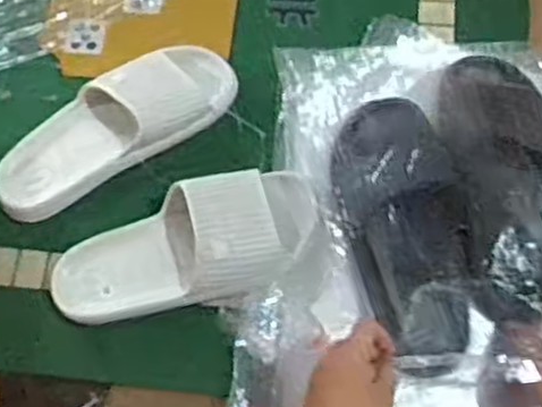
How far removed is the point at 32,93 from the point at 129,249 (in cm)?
21.4

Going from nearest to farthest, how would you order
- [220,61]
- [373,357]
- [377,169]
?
[373,357], [377,169], [220,61]

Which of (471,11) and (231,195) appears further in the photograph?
(471,11)

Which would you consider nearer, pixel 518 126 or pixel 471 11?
pixel 518 126

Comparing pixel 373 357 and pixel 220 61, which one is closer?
pixel 373 357

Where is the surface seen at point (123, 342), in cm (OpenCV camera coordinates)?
(-13.8, 13.0, 78.4)

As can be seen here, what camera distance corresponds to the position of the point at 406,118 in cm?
77.0

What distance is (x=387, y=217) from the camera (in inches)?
29.68

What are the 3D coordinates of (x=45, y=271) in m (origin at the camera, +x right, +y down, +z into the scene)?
(-0.219, 0.066, 0.814)

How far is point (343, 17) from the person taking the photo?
35.55 inches

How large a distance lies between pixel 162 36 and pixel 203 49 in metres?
0.055

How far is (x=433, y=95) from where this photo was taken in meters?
0.831

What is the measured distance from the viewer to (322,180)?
77.9 centimetres

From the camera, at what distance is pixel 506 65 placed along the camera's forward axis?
0.834 metres

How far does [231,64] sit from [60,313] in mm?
315

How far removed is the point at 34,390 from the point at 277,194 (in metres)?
0.291

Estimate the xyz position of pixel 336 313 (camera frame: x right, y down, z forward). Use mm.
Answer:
(58, 99, 760)

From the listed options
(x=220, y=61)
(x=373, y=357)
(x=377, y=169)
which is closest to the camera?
(x=373, y=357)

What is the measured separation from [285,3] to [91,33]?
0.213 metres

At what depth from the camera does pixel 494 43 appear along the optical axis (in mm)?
876

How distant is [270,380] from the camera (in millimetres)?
754

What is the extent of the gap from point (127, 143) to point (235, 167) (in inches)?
4.26

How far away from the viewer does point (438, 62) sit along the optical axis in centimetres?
85.7
